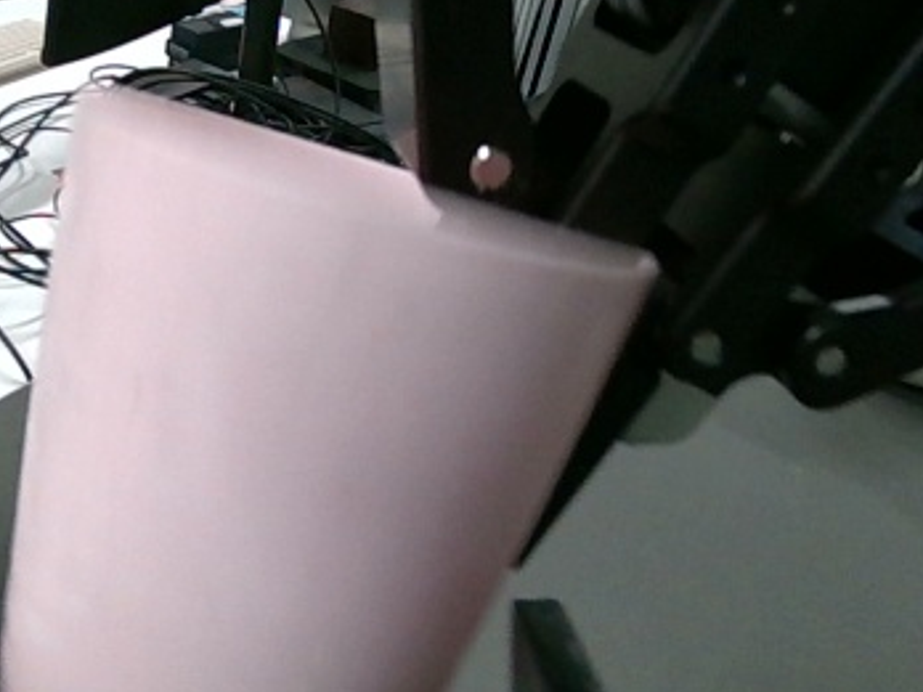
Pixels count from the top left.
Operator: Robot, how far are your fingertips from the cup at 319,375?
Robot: It measures 88 mm.
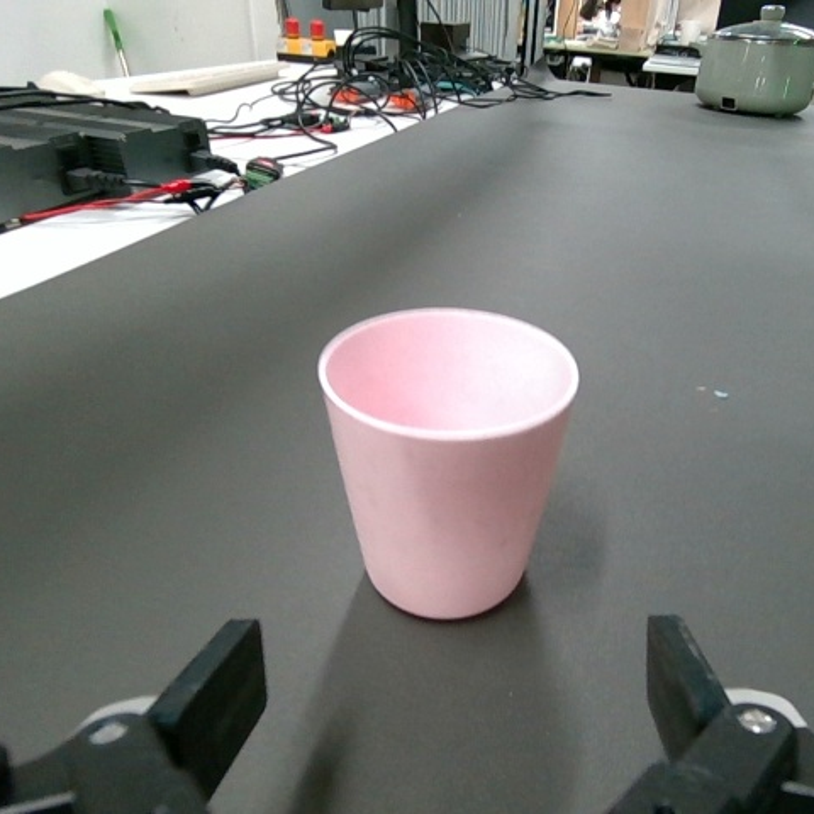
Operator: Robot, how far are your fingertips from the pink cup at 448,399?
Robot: It measures 94 mm.
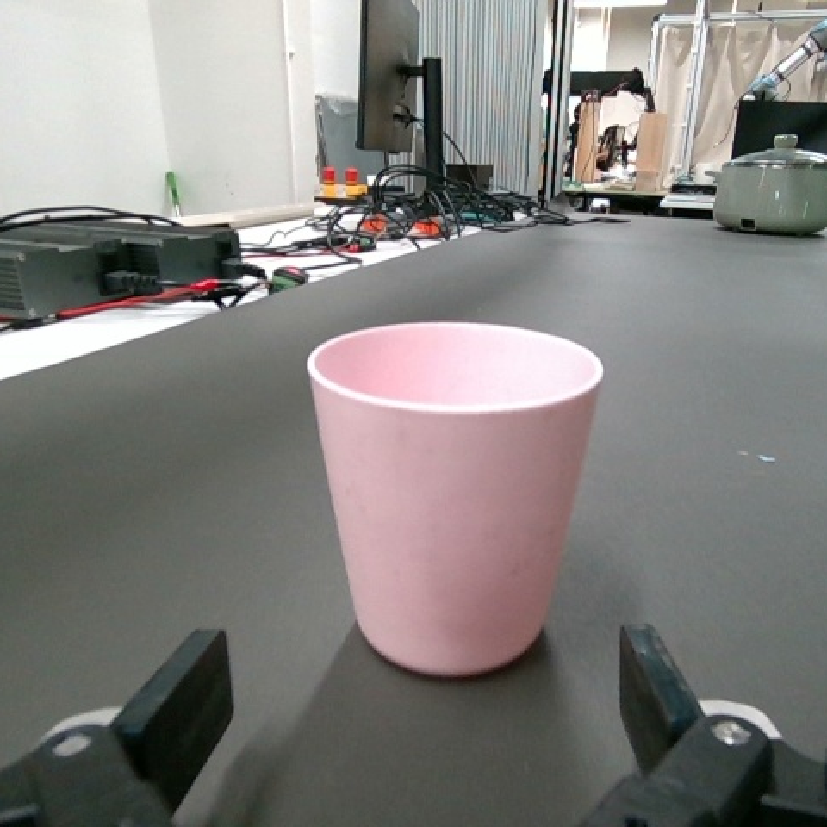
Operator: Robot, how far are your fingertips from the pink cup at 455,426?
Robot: It measures 65 mm.
